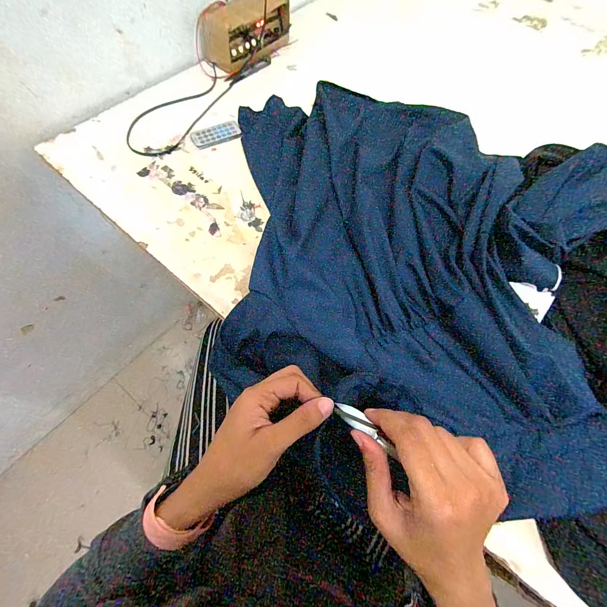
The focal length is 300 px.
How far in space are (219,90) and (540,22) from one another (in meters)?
0.809

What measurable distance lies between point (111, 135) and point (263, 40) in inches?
14.34

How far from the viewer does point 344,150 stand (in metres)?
0.509

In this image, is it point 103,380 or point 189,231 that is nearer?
point 189,231

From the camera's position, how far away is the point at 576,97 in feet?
2.174

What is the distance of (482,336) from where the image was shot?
0.369 meters

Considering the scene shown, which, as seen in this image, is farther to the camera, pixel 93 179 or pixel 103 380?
pixel 103 380

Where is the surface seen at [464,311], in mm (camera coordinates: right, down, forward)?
(199, 10, 377)

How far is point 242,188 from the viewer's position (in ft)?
1.628

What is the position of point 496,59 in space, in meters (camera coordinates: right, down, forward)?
(0.462, -0.583, 0.727)

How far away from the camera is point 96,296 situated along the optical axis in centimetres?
87.4

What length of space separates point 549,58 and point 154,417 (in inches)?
59.06

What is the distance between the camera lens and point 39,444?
38.72 inches

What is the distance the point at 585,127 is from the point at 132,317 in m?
1.280

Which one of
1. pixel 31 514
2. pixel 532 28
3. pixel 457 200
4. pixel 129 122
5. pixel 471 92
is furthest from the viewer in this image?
pixel 31 514

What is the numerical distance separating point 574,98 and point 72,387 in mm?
1551

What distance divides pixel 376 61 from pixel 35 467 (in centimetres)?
151.4

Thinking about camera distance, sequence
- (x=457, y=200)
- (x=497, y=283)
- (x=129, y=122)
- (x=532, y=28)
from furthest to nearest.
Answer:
(x=532, y=28)
(x=129, y=122)
(x=457, y=200)
(x=497, y=283)

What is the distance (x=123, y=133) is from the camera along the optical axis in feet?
1.723

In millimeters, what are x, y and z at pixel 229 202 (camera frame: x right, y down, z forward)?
(-117, -161, 483)

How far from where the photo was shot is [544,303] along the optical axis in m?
0.371

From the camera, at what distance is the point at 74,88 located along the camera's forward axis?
1.655 ft
